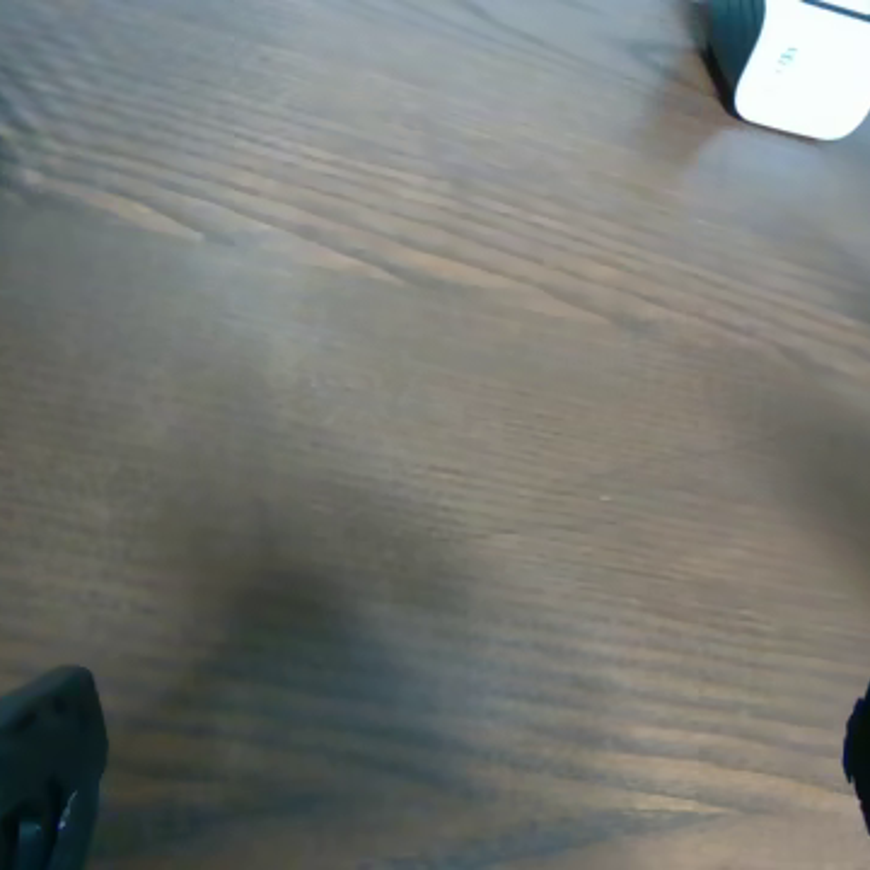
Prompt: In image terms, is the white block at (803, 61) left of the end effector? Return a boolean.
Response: False

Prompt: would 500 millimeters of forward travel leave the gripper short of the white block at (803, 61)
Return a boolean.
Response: False

